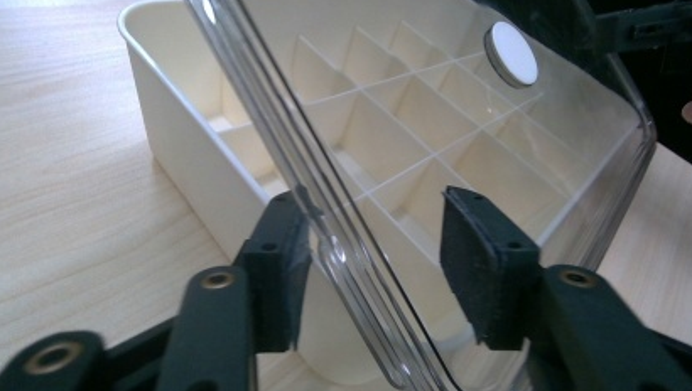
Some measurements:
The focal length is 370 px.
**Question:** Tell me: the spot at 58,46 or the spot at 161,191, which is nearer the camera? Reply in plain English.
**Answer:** The spot at 161,191 sits closer.

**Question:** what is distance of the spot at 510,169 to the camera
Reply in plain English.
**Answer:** 0.239 metres or so.

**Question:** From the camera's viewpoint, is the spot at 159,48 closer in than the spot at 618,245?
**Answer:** yes

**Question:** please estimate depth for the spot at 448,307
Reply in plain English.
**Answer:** The camera is 0.160 metres from the spot at 448,307.

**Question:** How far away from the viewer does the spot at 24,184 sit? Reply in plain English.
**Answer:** The camera is 0.177 metres from the spot at 24,184.

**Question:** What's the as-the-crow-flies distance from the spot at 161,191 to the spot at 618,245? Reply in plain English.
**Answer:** Close to 0.334 metres.

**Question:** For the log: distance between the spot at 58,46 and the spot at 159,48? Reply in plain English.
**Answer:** Close to 0.119 metres.

